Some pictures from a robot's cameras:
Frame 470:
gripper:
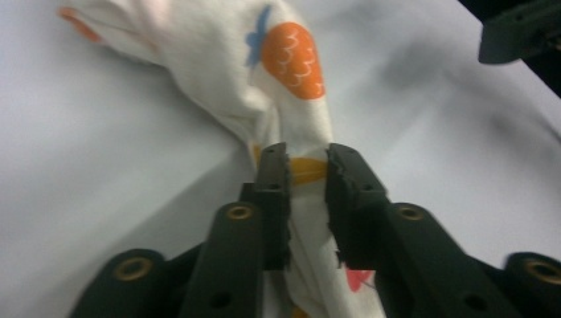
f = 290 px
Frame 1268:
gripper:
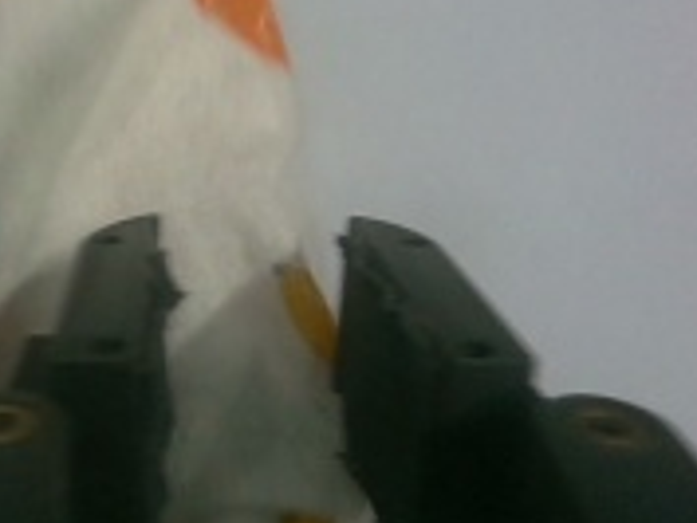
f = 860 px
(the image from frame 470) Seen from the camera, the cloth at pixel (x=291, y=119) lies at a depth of 103 mm.
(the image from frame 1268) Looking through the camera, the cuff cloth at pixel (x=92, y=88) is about 104 mm away.
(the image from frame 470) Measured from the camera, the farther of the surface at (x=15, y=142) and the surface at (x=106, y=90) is the surface at (x=106, y=90).
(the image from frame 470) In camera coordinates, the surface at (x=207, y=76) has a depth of 101 mm.
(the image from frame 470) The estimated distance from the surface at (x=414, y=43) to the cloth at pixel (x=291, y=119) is 206 mm.
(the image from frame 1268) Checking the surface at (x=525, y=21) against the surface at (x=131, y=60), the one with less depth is the surface at (x=131, y=60).
